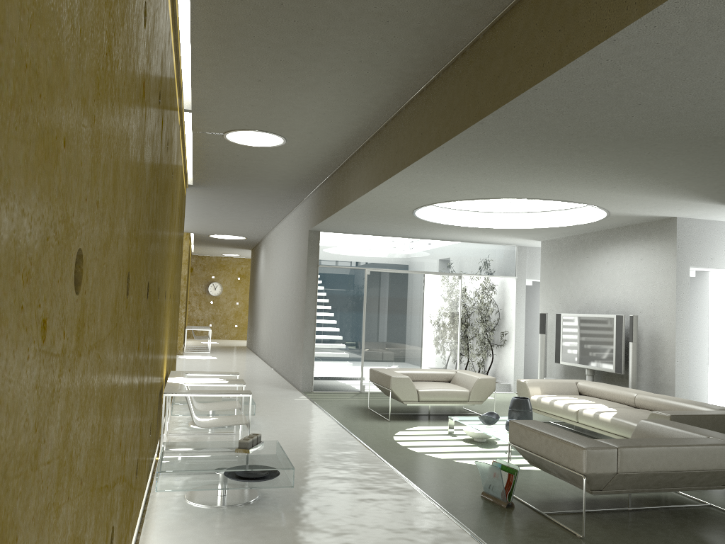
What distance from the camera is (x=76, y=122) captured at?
1.19 m

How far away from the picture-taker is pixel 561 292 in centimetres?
1012

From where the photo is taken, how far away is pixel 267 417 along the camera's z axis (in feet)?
25.9

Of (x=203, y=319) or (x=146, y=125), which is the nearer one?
(x=146, y=125)

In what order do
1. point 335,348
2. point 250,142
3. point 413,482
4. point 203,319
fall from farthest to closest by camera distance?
point 203,319 > point 335,348 > point 250,142 > point 413,482

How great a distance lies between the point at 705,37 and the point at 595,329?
6.50 meters

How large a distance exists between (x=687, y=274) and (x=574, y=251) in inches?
86.9

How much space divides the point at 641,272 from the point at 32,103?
27.9 feet

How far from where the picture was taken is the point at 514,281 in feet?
38.1

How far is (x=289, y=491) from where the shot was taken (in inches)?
187

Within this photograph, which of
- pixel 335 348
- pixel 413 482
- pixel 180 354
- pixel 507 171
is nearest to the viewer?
pixel 413 482

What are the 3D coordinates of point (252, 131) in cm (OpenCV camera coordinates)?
(-132, -168, 750)

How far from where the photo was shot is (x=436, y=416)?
8.46 metres

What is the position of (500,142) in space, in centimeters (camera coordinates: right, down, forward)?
(104, -98, 473)

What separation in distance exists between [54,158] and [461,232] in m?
9.32

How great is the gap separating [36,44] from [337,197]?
767 centimetres

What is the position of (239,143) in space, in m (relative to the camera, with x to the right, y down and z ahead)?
(-1.45, -1.52, 7.42)

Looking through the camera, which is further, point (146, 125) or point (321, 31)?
point (321, 31)

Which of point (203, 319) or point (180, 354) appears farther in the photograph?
point (203, 319)

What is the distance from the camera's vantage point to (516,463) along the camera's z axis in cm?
597

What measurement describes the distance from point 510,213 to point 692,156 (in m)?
4.45

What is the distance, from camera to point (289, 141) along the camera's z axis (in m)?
7.24

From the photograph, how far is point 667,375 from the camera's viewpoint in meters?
7.77
